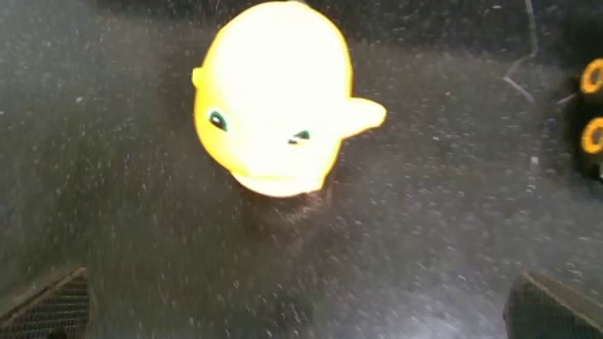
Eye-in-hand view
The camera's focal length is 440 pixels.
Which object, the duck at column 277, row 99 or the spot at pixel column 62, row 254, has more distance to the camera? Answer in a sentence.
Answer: Of the duck at column 277, row 99 and the spot at pixel column 62, row 254, the one farther from the camera is the spot at pixel column 62, row 254.
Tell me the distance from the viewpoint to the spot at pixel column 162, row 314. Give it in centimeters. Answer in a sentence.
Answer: From the viewpoint of this photo, the spot at pixel column 162, row 314 is 25.0 cm away.
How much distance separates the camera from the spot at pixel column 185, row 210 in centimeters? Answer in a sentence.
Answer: Measured from the camera, the spot at pixel column 185, row 210 is 27.0 cm away.
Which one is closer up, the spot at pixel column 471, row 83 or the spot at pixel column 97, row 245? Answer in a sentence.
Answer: From the camera's viewpoint, the closer of the spot at pixel column 471, row 83 and the spot at pixel column 97, row 245 is the spot at pixel column 97, row 245.
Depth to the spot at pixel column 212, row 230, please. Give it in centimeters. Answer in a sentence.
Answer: The image puts the spot at pixel column 212, row 230 at a depth of 26.7 cm.
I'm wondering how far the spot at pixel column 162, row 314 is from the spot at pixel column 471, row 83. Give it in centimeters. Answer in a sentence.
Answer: The real-world distance between the spot at pixel column 471, row 83 and the spot at pixel column 162, row 314 is approximately 24.8 cm.
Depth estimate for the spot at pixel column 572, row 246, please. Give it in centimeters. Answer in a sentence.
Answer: The spot at pixel column 572, row 246 is at a depth of 27.0 cm.
